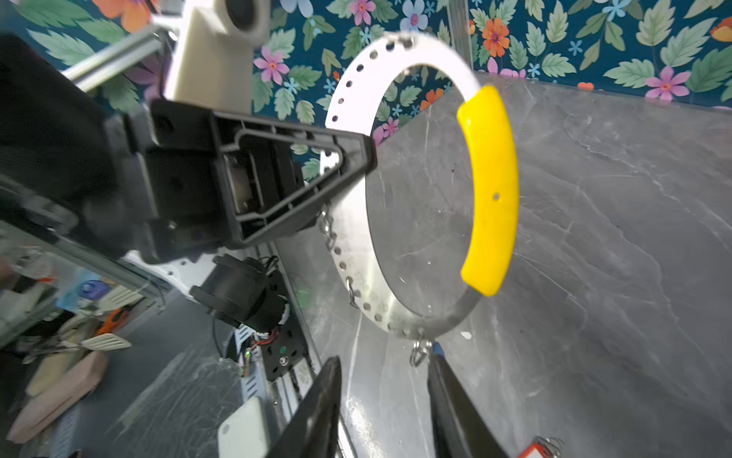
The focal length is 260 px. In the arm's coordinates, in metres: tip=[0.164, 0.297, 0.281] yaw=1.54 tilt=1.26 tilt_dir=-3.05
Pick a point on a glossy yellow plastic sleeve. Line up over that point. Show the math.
Glossy yellow plastic sleeve: at (481, 113)
Spot straight below the gripper: (473, 446)
Gap right in the picture ≈ 0.058 m
Gap up in the picture ≈ 0.068 m
Picture right, in the arm's axes = (cos(yaw), sin(yaw)) = (cos(1.54), sin(1.54)) = (0.031, 1.000)
Picture up, in the arm's axes = (-sin(yaw), cos(yaw)) = (-1.000, 0.031)
Move = gap right · picture right + gap up · picture up = 0.058 · (0.031, 1.000) + 0.068 · (-1.000, 0.031) = (-0.066, 0.060) m
Target = tip + move = (0.164, 0.297) + (-0.066, 0.060) = (0.098, 0.357) m
Length of the move = √((-0.066)² + 0.060²) = 0.089 m
Already lined up (within 0.02 m)? 0.089 ≥ 0.02, so no
